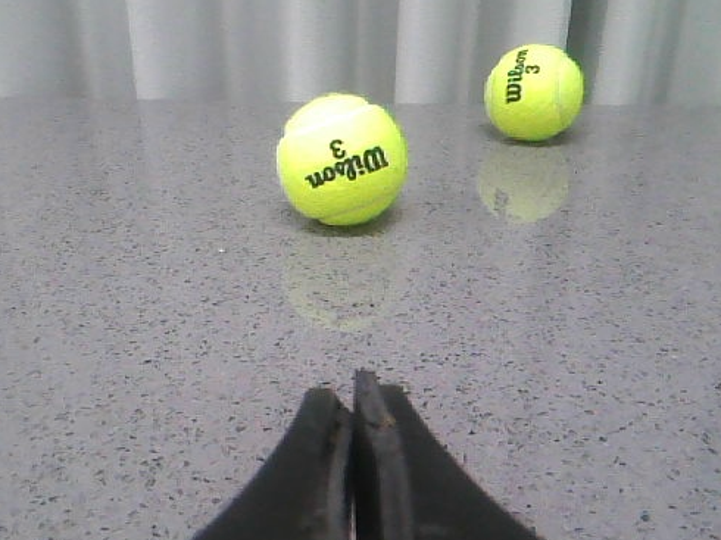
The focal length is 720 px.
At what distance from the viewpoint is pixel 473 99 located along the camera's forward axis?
67.0 centimetres

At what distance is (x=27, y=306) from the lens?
304 millimetres

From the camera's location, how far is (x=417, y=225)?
0.388 meters

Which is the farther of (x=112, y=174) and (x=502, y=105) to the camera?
(x=502, y=105)

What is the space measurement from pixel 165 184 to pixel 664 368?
11.96 inches

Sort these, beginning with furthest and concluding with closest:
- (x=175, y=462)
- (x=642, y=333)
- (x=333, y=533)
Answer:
(x=642, y=333)
(x=175, y=462)
(x=333, y=533)

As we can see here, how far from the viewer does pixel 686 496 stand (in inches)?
8.26

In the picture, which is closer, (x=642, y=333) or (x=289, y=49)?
(x=642, y=333)

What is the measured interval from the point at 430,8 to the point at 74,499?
1.704 feet

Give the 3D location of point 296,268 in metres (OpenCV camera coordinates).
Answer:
(-0.030, -0.001, 0.340)

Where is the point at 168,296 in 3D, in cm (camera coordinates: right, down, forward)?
(-8.4, 1.2, 31.4)

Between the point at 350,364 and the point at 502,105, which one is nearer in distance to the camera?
the point at 350,364

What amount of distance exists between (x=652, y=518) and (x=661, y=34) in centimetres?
55.2

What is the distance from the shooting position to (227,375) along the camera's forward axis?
26.0 centimetres

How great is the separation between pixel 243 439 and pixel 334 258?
0.137 meters

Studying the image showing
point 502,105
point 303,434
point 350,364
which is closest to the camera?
point 303,434

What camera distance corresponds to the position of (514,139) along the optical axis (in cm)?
54.0

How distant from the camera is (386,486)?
8.8cm

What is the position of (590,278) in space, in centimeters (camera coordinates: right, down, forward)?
(10.5, 0.4, 33.3)

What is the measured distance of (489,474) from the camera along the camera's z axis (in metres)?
0.217

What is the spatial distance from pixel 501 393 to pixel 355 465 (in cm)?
15.0

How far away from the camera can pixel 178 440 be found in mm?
228
